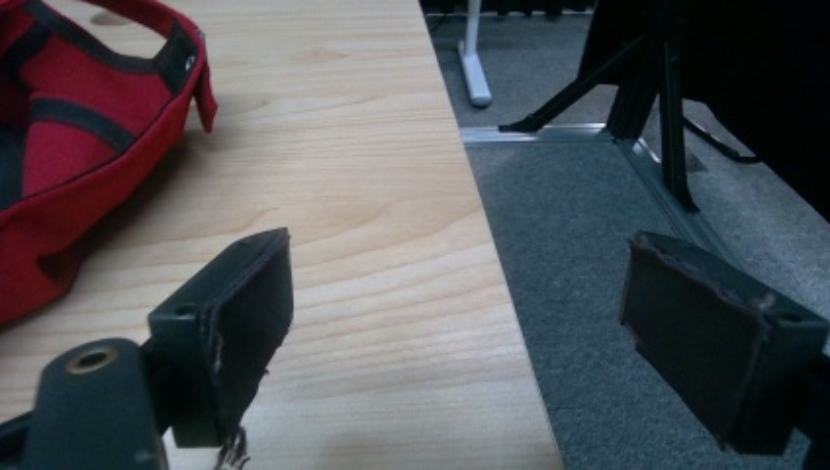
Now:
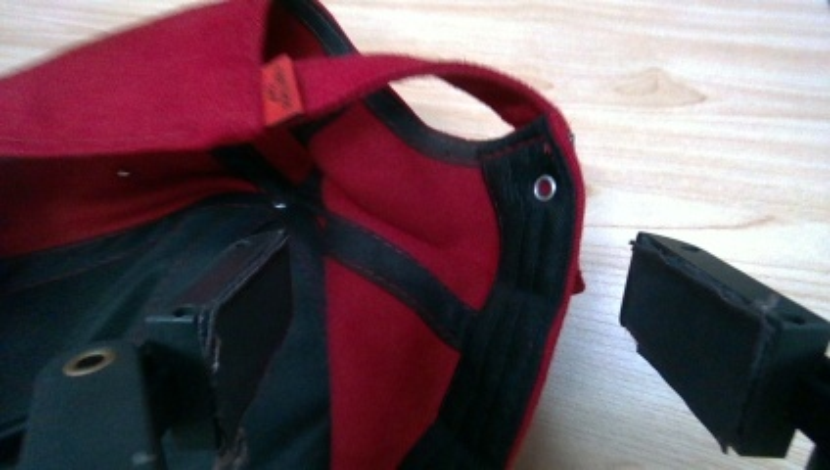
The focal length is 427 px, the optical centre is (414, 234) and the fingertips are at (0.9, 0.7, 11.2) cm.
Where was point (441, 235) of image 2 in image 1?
[137, 120]
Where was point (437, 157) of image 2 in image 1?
[125, 69]
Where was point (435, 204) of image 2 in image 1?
[130, 99]
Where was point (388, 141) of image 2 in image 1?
[82, 61]
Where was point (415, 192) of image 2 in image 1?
[112, 92]
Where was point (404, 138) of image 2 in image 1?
[98, 58]
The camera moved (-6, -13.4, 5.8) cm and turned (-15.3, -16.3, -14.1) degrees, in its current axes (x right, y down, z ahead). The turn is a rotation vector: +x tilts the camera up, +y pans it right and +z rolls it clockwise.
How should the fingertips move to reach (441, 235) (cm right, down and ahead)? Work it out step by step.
Match in image 1: (137, 120)
Lens distortion: small
Corrected for the turn = (137, 120) rotated by (15.3, 16.3, 14.1) degrees = (311, -43)
Disparity in y = -43 - 235 = -278 px
Pixels from centre = -43 - 234 = -277 px
Depth = (focal length * move down - pixels from centre * move ahead) / disparity = (427 * (-13.4) - (-277) * 5.8) / (-278) = (-5721.8 - (-1606.6)) / (-278) = -4115.2 / (-278) = 14.8 cm
Right of the camera = (x - centre x) * depth / focal length = (441 - 414) * 14.8 / 427 = 0.9 cm
Down from the camera = (y - centre y) * depth / focal length = (235 - 234) * 14.8 / 427 = 0.0 cm
Offset = (right, down, depth) - fingertips = (0.9, 0.0, 14.8) - (0.9, 0.7, 11.2) = (0.0, -0.7, 3.6) cm
Between the fingers? no
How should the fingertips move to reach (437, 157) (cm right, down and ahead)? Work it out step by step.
Match in image 1: (125, 69)
Lens distortion: small
Corrected for the turn = (125, 69) rotated by (15.3, 16.3, 14.1) degrees = (307, -103)
Disparity in y = -103 - 157 = -260 px
Pixels from centre = -103 - 234 = -337 px
Depth = (focal length * move down - pixels from centre * move ahead) / disparity = (427 * (-13.4) - (-337) * 5.8) / (-260) = (-5721.8 - (-1954.6)) / (-260) = -3767.2 / (-260) = 14.5 cm
Right of the camera = (x - centre x) * depth / focal length = (437 - 414) * 14.5 / 427 = 0.8 cm
Down from the camera = (y - centre y) * depth / focal length = (157 - 234) * 14.5 / 427 = -2.6 cm
Offset = (right, down, depth) - fingertips = (0.8, -2.6, 14.5) - (0.9, 0.7, 11.2) = (-0.1, -3.3, 3.3) cm
Between the fingers? no
